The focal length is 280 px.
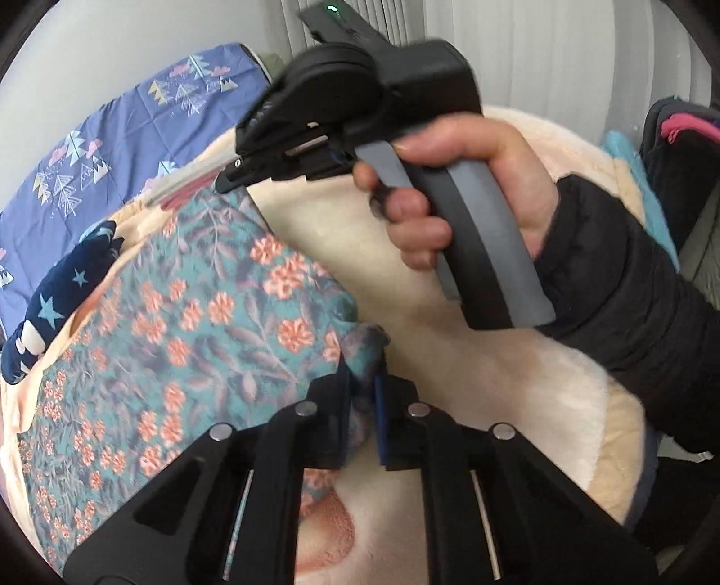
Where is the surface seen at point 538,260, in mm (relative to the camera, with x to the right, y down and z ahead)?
(79, -11, 103)

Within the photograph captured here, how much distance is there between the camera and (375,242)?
205mm

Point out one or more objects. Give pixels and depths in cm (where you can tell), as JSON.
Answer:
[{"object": "cream blanket", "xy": [540, 396], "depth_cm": 12.2}, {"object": "dark bag", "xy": [675, 157]}]

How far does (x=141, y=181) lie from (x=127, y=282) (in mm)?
827

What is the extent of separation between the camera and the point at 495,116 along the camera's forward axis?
37.8 cm

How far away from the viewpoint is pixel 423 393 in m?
0.136

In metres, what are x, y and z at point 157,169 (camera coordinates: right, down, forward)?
(-0.694, -0.394, 0.689)

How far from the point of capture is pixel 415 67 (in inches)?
2.93

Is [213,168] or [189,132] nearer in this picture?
[213,168]

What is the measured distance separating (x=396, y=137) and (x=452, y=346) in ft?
0.375

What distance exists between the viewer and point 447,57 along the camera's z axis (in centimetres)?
7.1

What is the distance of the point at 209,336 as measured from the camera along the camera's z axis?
136 mm

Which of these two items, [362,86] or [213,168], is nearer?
[362,86]

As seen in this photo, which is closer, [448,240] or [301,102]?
[301,102]

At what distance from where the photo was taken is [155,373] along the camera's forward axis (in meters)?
0.126

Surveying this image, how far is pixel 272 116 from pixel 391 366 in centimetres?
13.7

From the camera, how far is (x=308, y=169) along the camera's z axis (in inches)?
6.38

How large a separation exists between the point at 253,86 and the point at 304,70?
1.126 metres
